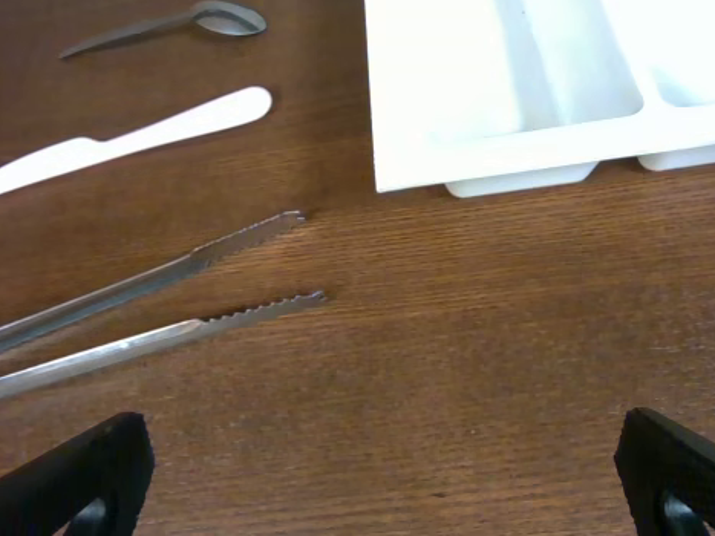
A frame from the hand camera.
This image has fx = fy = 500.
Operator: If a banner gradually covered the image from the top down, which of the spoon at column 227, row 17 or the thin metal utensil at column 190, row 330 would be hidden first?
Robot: the spoon
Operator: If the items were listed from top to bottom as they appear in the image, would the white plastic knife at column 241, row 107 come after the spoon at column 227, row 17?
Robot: yes
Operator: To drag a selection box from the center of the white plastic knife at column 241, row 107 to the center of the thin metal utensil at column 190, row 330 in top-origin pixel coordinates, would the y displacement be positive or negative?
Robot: positive
